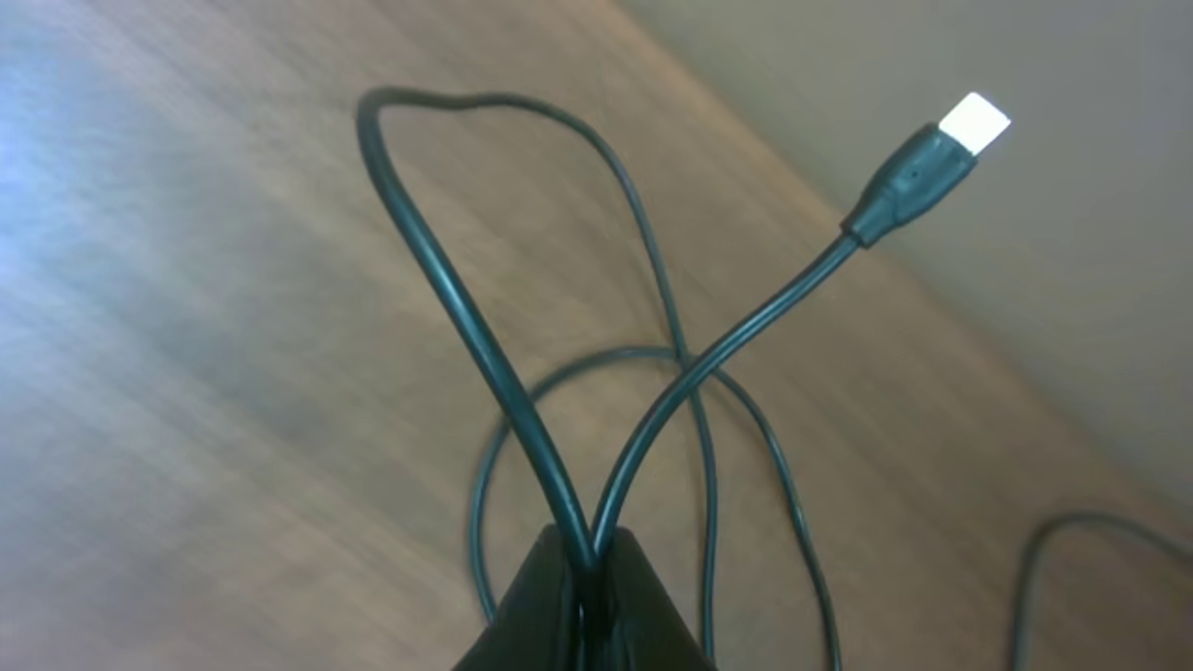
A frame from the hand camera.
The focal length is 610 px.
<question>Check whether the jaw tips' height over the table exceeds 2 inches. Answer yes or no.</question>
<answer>yes</answer>
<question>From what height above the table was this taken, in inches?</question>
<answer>approx. 7.0 inches</answer>
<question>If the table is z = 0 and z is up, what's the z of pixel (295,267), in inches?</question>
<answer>approx. 0.0 inches</answer>
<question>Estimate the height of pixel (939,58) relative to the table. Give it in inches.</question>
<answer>approx. 2.9 inches</answer>
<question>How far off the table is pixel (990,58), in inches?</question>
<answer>approx. 3.4 inches</answer>
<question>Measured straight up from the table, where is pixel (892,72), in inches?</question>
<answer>approx. 2.3 inches</answer>
